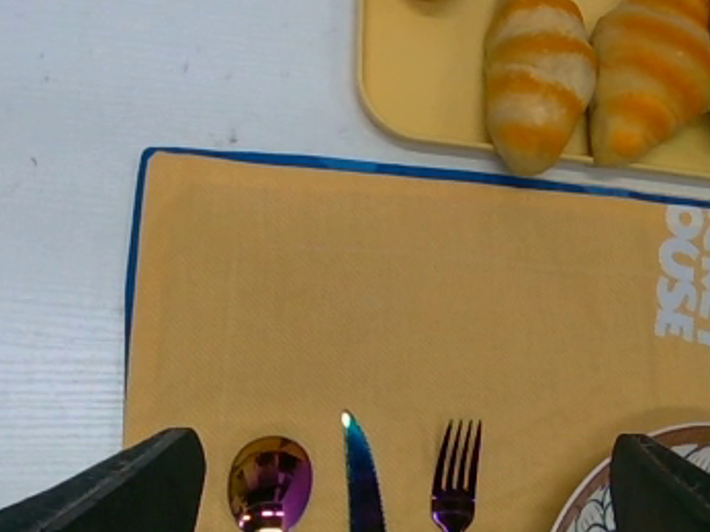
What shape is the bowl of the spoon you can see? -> Oval
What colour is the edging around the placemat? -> Blue
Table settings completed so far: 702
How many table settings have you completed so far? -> 702 table settings
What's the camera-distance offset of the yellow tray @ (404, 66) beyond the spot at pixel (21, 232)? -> approximately 60 millimeters
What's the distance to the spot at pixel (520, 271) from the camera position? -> approximately 444 millimeters
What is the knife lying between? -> The knife is lying between the spoon and the fork.
